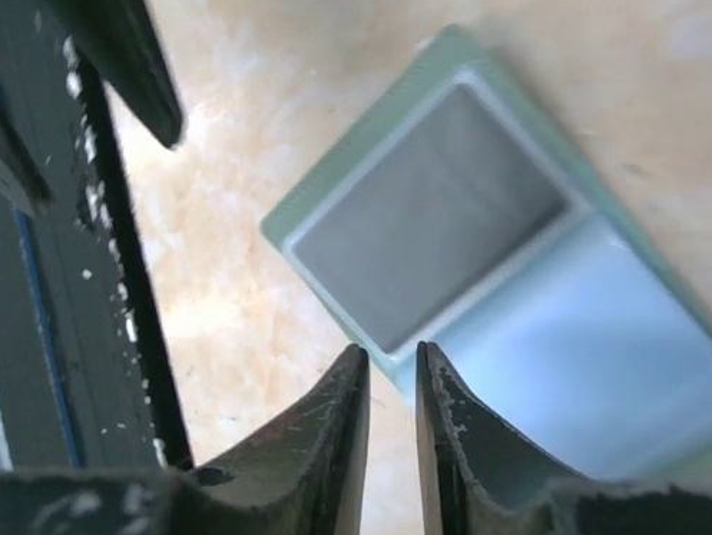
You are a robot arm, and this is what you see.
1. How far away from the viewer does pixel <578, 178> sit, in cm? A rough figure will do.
19
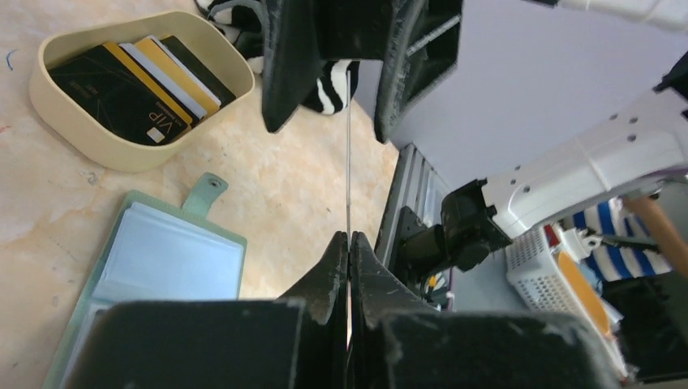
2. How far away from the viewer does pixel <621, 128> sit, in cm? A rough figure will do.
34
